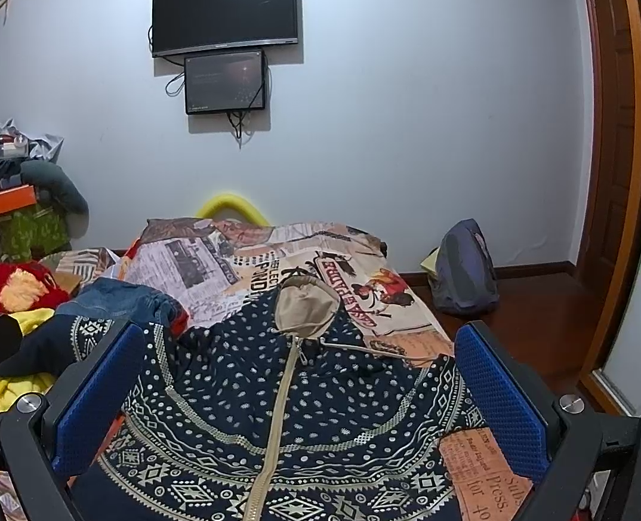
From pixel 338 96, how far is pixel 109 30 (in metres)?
1.305

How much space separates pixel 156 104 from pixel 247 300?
140.3 centimetres

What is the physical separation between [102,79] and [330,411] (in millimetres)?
1972

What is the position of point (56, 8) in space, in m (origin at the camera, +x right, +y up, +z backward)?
(-1.534, 1.430, -1.351)

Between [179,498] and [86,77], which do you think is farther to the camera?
[86,77]

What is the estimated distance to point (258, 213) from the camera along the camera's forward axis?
1872 mm

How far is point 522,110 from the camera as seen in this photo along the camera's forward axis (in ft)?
5.511

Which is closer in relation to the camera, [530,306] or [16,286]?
[16,286]

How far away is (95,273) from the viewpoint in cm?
122.1

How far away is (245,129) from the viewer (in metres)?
1.707

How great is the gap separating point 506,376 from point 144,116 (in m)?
1.996

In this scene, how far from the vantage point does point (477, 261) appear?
172.5cm

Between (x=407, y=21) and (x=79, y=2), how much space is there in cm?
182.7

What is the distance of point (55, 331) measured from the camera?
1.672ft

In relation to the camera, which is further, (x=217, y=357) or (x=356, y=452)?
(x=217, y=357)

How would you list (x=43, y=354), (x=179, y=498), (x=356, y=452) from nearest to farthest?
(x=179, y=498)
(x=356, y=452)
(x=43, y=354)

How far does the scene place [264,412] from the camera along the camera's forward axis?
0.479 metres

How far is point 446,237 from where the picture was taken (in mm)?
1842

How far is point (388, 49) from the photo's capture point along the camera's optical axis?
1565mm

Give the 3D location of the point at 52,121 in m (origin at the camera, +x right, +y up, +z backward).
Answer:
(-1.559, 0.774, -1.624)

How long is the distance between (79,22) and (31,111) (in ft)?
2.036

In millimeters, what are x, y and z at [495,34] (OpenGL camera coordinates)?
(955, 1156, -1522)

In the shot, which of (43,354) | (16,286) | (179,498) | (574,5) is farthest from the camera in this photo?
(574,5)
